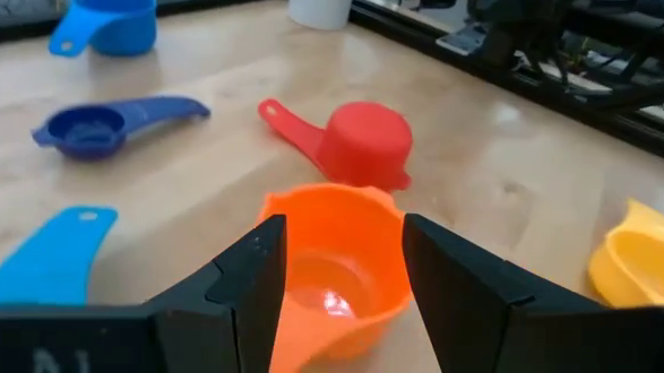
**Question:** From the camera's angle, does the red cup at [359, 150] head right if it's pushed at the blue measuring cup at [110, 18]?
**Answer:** no

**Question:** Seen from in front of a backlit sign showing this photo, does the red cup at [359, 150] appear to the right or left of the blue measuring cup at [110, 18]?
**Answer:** right

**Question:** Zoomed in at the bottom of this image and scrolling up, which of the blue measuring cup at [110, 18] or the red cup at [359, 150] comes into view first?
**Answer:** the red cup

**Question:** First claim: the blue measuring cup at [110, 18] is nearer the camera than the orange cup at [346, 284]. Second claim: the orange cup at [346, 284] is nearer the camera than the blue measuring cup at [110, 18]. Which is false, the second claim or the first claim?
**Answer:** the first claim

